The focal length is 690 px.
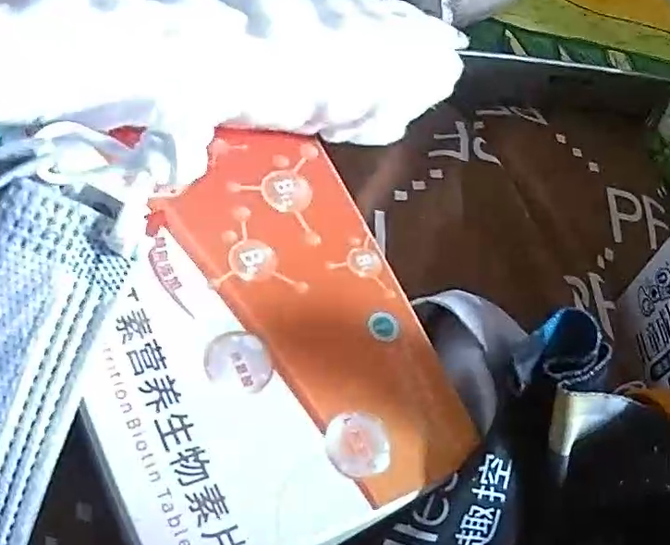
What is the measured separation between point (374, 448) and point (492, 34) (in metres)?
0.26

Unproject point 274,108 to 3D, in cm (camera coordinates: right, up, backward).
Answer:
(-1.3, 3.6, -14.9)

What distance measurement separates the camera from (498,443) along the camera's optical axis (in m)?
0.14

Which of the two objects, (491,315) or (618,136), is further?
(618,136)

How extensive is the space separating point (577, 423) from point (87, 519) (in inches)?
4.39

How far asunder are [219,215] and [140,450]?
0.191 feet

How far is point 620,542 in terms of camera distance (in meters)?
0.14

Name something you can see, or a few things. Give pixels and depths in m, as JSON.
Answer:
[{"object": "glossy orange-white box", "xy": [261, 376], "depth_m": 0.140}]

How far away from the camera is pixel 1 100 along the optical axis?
0.370ft

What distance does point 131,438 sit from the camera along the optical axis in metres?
0.13

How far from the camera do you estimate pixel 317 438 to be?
136mm

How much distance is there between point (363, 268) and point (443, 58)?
6.1 centimetres

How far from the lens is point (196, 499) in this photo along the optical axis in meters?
0.12

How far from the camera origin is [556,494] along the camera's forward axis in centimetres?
14.5

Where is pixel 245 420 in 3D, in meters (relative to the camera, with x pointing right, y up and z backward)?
(-0.018, -0.029, -0.134)

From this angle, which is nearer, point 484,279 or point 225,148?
point 225,148

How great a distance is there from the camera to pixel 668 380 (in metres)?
0.21

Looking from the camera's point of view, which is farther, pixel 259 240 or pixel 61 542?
pixel 259 240
